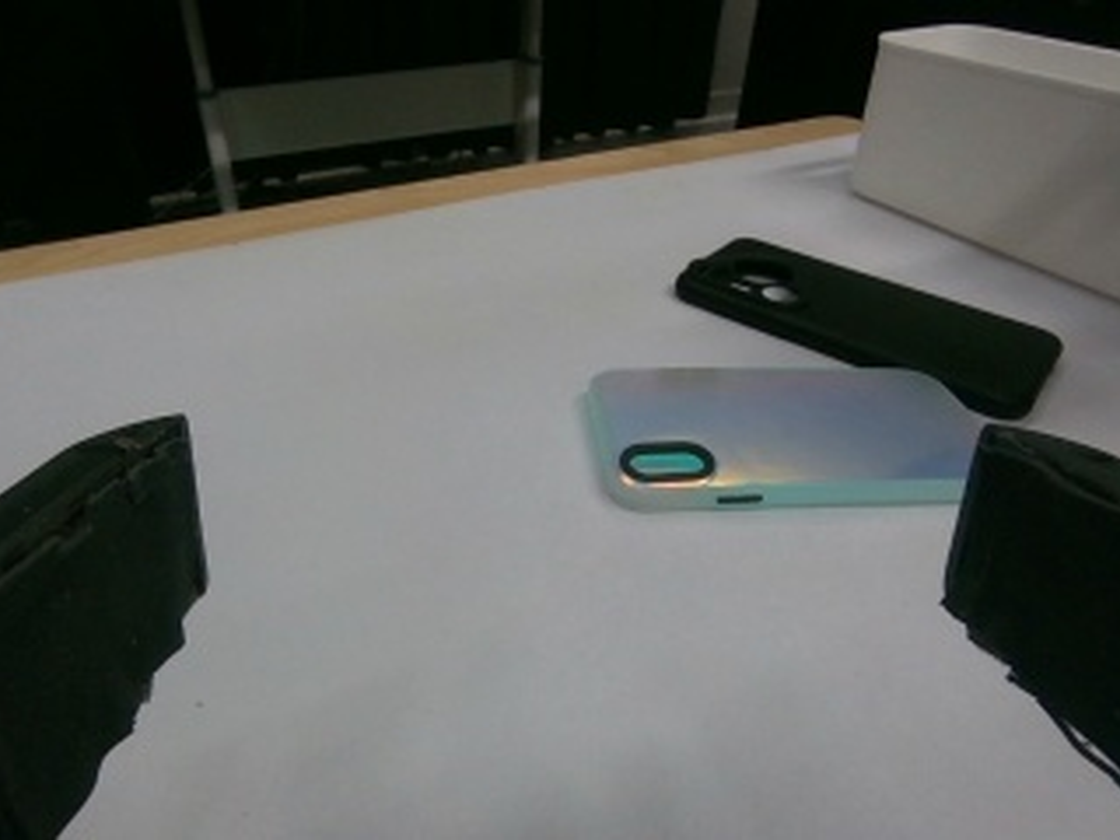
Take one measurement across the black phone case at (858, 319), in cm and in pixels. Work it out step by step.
True size ≈ 16.1 cm
Edges: (690, 264), (1042, 381)
Apparent size = sqrt((1042 - 690)^2 + (381 - 264)^2) = 371 px
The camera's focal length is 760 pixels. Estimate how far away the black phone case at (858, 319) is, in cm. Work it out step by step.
Distance = focal length * true size / apparent size = 760 * 16.1 / 371 = 33.0 cm
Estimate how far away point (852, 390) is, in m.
0.308
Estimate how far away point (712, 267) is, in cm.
38.6
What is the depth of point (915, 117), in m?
0.444
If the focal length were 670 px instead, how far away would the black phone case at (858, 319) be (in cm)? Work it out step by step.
Distance = focal length * true size / apparent size = 670 * 16.1 / 371 = 29.1 cm
